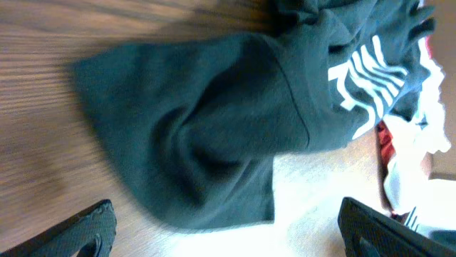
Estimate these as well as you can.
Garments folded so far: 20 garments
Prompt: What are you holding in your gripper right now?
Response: Your gripper isn't holding anything.

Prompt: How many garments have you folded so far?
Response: You have folded 20 garments so far.

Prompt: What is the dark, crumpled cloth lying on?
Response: a brown wooden surface

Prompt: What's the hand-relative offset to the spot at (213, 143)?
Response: In the tool frame, the spot at (213, 143) is offset from the fingertips by 0.3in to the left, 0.1in up and 2.1in forward.

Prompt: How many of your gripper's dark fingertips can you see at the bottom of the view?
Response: Two dark fingertips are visible.

